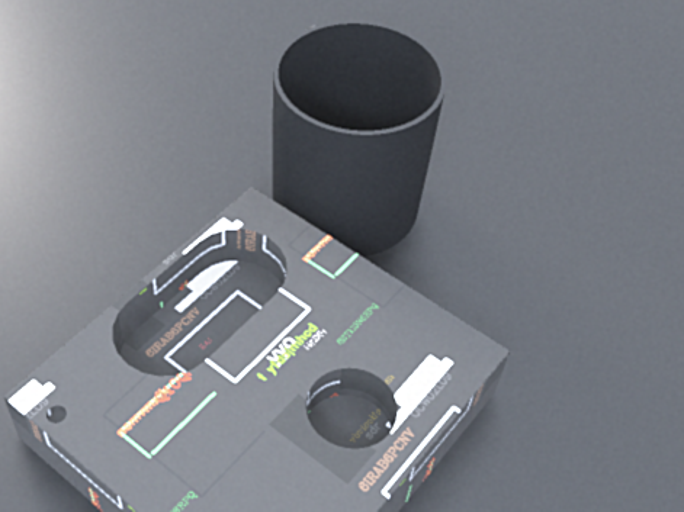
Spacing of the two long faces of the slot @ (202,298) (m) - 0.055 metres
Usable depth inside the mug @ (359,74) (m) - 0.094 metres
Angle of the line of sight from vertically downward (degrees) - 39°
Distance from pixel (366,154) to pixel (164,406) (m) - 0.166 metres
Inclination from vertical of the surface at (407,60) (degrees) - 0°
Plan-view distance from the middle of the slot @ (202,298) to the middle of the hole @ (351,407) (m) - 0.098 metres
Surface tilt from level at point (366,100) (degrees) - 89°
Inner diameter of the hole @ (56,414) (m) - 0.010 metres
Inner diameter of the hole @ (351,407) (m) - 0.044 metres
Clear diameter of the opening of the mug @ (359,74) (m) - 0.088 metres
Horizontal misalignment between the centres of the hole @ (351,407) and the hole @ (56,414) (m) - 0.140 metres
